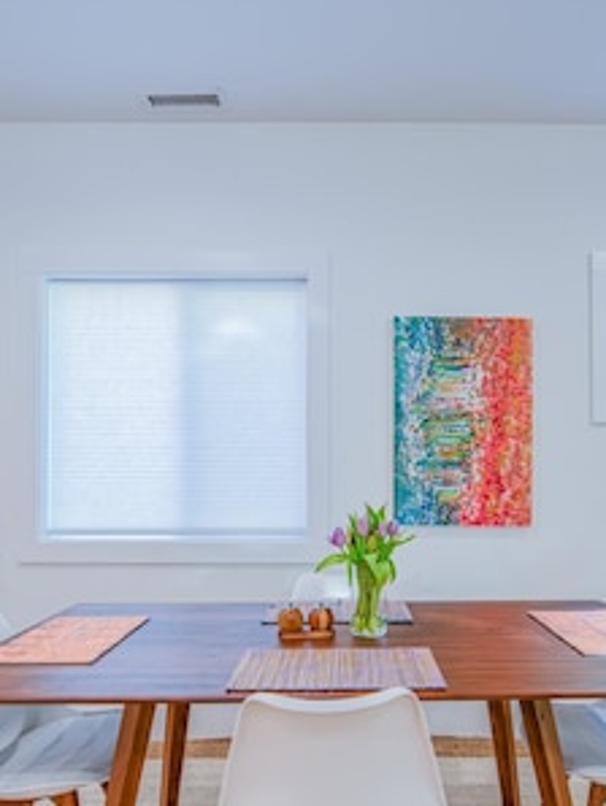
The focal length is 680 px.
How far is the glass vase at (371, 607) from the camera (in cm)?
194.1
